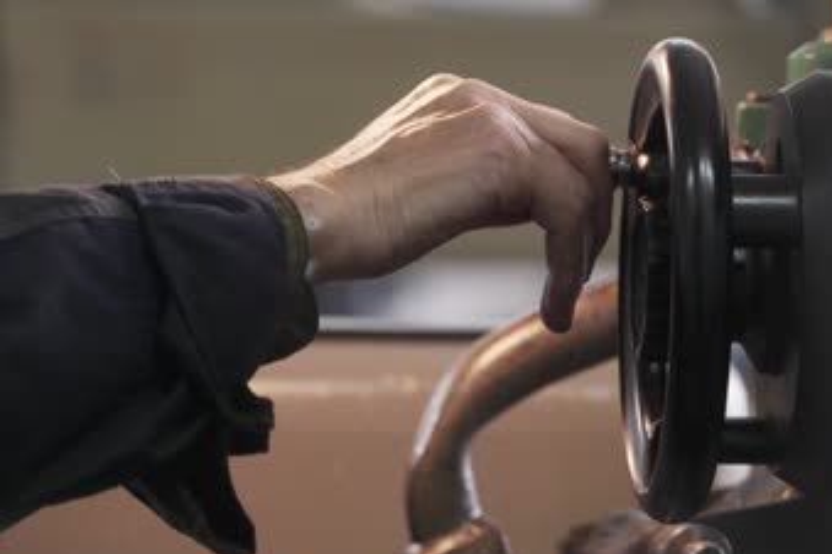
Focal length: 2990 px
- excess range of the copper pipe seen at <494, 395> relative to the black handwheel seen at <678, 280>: 0.45 m.
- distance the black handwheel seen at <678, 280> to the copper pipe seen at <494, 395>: 0.47 m.
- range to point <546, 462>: 2.03 m.
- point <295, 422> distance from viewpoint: 2.03 m.
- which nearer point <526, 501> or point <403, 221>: Point <403, 221>.
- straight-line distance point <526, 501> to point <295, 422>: 0.17 m.
